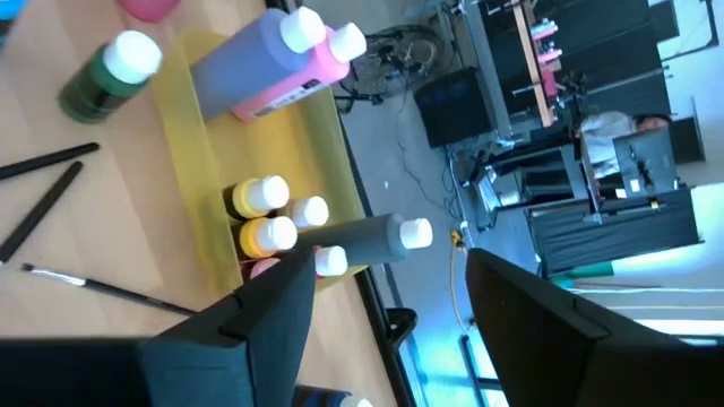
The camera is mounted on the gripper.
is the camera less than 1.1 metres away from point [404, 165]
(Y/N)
N
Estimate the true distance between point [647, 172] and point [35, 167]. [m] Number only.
3.311
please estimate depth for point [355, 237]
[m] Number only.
0.365
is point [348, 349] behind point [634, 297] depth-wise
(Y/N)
N
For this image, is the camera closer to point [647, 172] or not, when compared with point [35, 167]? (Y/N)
N
